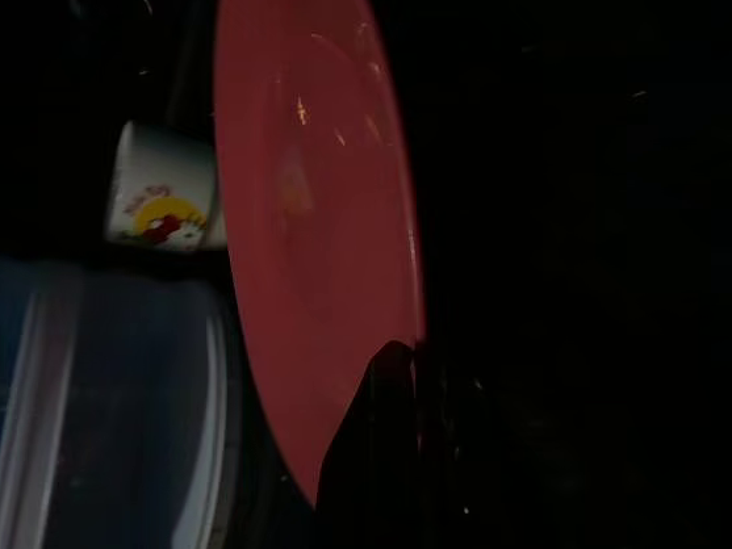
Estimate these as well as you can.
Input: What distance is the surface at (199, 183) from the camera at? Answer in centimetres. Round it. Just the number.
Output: 37
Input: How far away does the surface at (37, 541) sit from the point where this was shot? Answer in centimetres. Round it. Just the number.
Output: 28
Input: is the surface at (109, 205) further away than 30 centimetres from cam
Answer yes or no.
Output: Yes.
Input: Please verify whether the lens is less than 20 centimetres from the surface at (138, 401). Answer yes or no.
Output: No.
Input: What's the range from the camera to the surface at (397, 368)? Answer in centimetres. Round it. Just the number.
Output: 9
